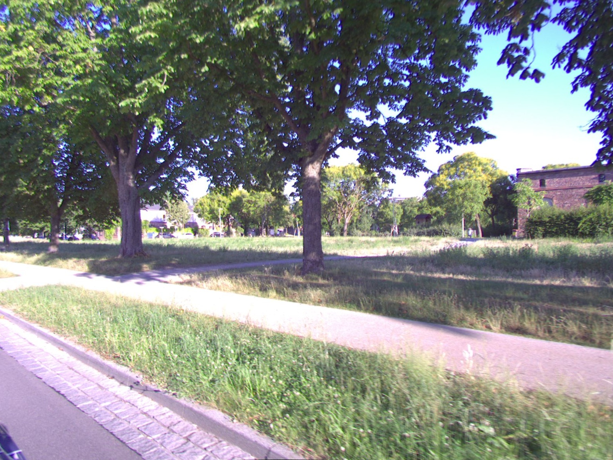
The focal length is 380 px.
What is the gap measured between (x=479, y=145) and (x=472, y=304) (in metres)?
2.96

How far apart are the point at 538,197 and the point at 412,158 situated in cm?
3037

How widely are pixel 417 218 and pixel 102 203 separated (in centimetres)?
4821

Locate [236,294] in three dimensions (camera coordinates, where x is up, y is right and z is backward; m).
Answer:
(-1.49, -1.67, -8.99)

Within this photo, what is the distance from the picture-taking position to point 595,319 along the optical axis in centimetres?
546

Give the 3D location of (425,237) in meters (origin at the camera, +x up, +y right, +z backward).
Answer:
(-0.69, 11.94, -39.30)

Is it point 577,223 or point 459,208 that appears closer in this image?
point 577,223

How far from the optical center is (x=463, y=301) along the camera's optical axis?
692 centimetres

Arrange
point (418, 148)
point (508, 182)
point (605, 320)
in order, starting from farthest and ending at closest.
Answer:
point (508, 182), point (418, 148), point (605, 320)

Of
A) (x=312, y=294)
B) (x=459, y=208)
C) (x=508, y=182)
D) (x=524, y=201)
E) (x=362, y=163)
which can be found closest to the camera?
(x=312, y=294)

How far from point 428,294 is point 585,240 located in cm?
2353

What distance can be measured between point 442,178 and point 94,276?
124ft

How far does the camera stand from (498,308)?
20.9 feet

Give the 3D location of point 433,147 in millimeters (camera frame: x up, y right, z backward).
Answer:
(1956, 3091, -9529)

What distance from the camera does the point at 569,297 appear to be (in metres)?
6.95

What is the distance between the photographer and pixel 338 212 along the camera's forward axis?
166 feet

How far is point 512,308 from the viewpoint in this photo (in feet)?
20.8

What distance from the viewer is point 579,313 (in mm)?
5807

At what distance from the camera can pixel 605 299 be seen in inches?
263

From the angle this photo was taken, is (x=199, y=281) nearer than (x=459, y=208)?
Yes

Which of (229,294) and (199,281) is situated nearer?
(229,294)

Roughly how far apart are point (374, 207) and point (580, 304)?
4569 centimetres

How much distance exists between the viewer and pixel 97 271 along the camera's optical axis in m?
14.4
